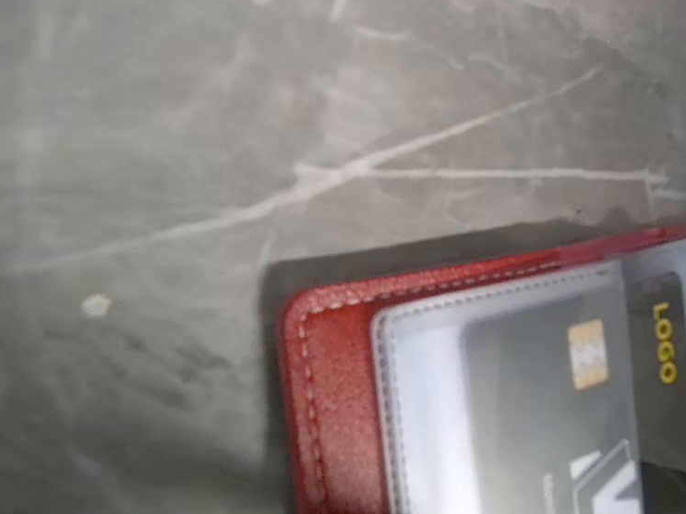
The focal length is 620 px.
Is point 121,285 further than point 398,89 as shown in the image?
No

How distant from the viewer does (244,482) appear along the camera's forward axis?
9.1 cm

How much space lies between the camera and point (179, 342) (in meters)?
0.09

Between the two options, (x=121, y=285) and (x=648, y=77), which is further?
(x=648, y=77)

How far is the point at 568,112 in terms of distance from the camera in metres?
0.12

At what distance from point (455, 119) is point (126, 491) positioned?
7.6cm

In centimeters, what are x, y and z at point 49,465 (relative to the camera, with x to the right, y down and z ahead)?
(-3.6, 2.4, 8.0)

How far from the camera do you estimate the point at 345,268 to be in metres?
0.10

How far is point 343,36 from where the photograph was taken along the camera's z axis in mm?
101

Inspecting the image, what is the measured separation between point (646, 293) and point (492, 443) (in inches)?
1.90

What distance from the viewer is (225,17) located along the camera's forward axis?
9.2cm

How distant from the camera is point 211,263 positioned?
90 millimetres

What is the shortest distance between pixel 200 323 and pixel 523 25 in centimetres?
8.1

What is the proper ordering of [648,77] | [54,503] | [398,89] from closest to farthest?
1. [54,503]
2. [398,89]
3. [648,77]

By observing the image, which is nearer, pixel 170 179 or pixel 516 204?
pixel 170 179

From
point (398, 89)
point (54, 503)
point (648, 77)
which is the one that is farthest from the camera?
point (648, 77)

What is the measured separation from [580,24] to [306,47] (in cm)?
6.6

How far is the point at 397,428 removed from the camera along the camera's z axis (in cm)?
9.8

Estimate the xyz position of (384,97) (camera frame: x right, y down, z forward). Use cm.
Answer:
(0.7, -2.5, 10.4)

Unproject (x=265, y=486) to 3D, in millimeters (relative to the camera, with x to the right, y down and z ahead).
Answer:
(-11, 32, 93)

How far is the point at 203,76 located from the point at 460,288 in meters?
0.05

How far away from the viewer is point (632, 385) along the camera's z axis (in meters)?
0.12

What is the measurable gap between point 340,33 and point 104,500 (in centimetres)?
7.2
